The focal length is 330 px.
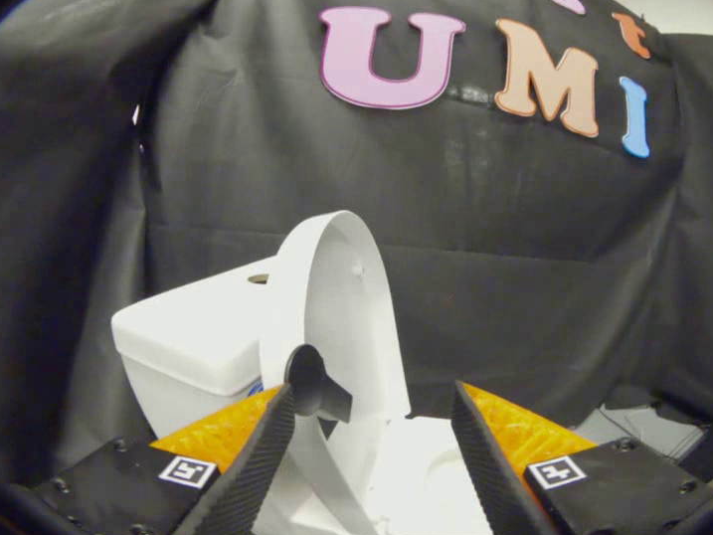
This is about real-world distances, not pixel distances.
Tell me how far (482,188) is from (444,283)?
0.841ft

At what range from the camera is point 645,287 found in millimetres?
782

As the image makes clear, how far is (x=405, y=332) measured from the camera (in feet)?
2.31

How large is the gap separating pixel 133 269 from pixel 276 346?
1.561 feet

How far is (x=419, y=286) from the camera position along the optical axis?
2.247 ft

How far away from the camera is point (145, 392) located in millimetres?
222

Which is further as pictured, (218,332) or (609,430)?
(609,430)

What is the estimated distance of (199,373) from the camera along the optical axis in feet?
0.60

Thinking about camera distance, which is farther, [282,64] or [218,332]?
[282,64]

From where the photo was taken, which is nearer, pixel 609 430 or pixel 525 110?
pixel 525 110

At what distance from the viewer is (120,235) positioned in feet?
1.56

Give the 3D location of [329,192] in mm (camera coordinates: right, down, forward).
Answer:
(-55, -171, 632)

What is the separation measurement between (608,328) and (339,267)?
92.5cm

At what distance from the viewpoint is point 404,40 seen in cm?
53.6

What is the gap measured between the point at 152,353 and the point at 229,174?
49.5 cm

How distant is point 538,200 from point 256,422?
769 mm

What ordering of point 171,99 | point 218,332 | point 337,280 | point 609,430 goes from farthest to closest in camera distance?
point 609,430 > point 171,99 > point 337,280 > point 218,332

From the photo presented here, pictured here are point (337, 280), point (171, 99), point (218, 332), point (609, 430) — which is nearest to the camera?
point (218, 332)

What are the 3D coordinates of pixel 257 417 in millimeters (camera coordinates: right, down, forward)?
(-41, 69, 114)

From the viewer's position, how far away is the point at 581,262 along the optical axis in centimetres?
72.5

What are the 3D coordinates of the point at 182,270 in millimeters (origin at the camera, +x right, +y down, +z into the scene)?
(-351, 8, 590)

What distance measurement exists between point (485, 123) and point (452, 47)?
8.73 inches

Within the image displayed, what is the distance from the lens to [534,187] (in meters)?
0.66
